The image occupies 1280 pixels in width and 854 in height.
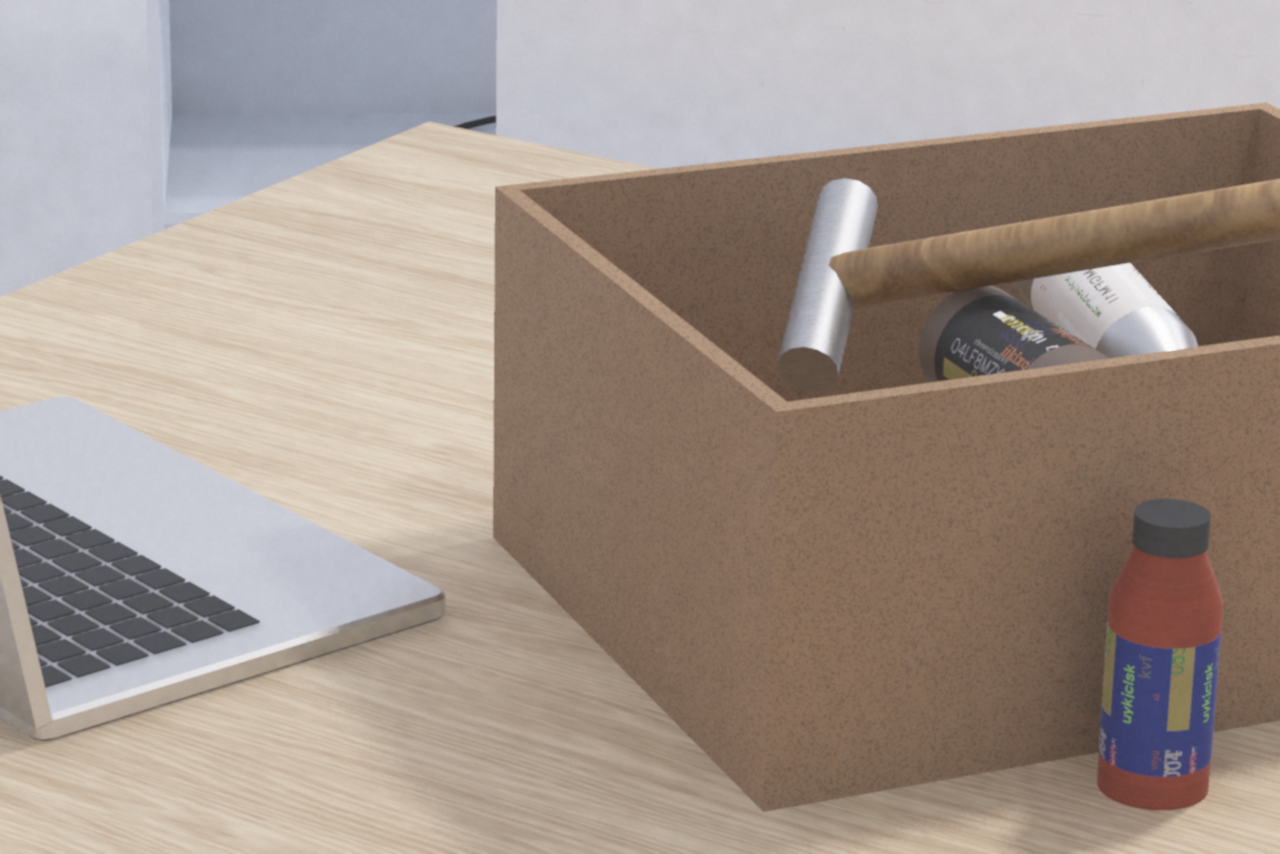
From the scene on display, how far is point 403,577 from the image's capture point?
5.694 ft

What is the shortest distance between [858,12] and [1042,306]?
0.58 meters

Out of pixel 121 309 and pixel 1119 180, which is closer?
pixel 1119 180

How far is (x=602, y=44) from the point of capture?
245.6cm

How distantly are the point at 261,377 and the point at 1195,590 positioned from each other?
2.064 ft

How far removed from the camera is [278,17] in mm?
3264

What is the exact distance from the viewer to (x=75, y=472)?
1.84 metres

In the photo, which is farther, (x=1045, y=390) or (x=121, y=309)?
(x=121, y=309)

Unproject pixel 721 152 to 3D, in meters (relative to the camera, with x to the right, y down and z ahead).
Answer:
(0.051, -0.170, 2.432)

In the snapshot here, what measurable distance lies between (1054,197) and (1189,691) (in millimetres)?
380

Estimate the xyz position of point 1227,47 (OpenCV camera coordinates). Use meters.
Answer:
(0.334, -0.216, 2.226)

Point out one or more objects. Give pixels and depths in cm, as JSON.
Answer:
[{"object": "bottle", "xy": [1161, 662], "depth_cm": 153.9}]

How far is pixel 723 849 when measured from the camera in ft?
5.00

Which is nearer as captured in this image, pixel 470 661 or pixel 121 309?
pixel 470 661

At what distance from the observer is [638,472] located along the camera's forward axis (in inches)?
64.28

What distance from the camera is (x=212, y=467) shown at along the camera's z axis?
188.6cm

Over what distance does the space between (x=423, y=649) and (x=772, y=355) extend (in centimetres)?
24.3

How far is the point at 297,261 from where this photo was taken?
85.60 inches
